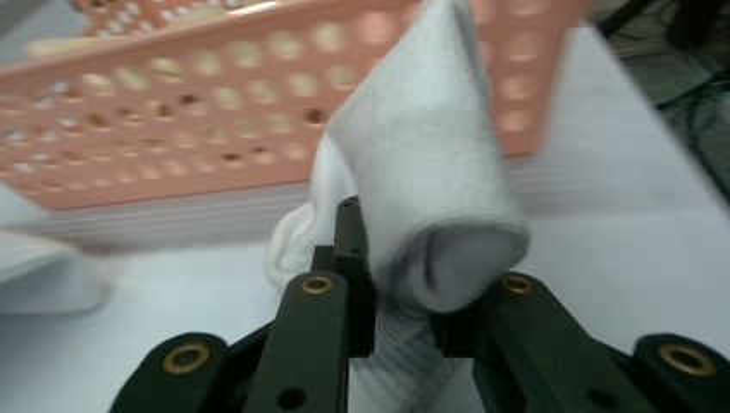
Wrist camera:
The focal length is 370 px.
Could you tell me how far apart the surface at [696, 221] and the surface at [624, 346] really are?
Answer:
5.5cm
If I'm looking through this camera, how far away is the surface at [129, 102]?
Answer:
14.5cm
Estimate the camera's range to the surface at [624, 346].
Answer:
10.8cm
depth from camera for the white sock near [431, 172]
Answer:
6.8cm
